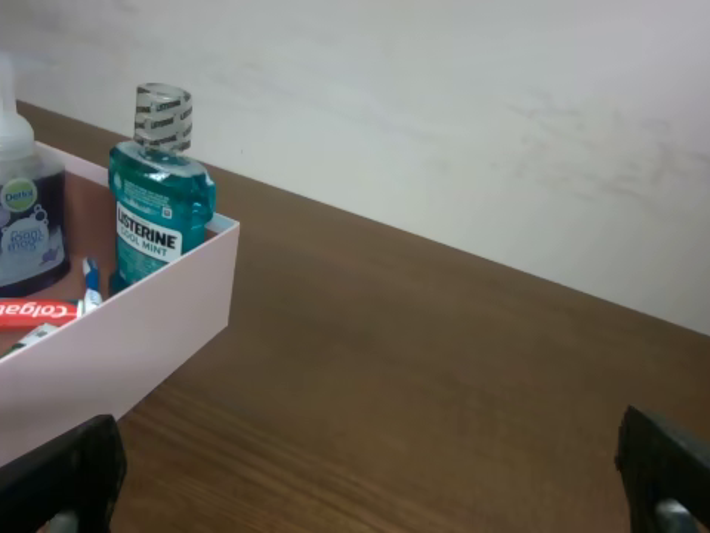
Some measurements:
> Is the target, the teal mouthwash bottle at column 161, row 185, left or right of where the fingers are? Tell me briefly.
Looks like left.
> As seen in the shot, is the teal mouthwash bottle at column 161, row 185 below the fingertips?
No.
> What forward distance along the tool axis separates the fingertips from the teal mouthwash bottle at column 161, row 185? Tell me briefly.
21.1 cm forward.
